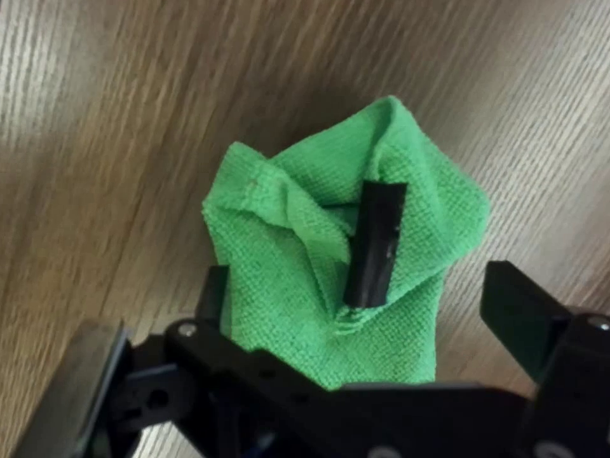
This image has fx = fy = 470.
* **measured distance the spot at (373, 345) to the short black strip at pixel (376, 245):** 47 mm
* **the spot at (196, 106) depth estimate:** 184 mm
* **camera range to the short black strip at pixel (376, 245):** 163 mm
* **greater camera distance (the spot at (134, 367), the spot at (238, 56)):** the spot at (238, 56)
* **the spot at (216, 104) depth:** 185 mm
* **distance from camera to the spot at (436, 206):** 170 mm
* **the spot at (117, 69) range from camera:** 173 mm
